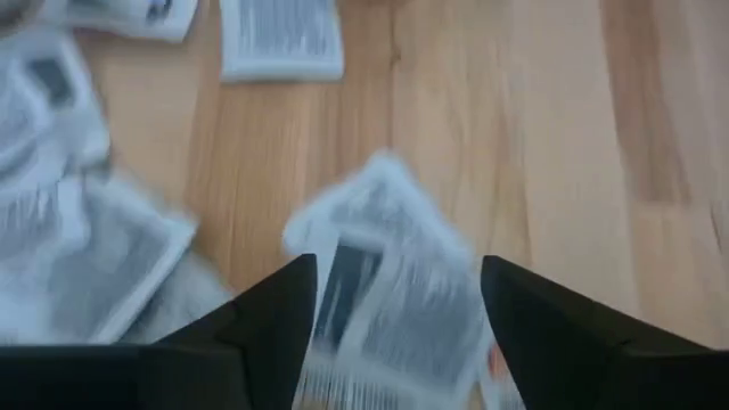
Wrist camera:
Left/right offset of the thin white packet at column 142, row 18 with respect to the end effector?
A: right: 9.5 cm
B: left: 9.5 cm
B

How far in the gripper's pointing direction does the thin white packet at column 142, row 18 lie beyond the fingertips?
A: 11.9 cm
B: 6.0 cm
B

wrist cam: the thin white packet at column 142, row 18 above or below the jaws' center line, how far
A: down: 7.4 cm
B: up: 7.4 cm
B

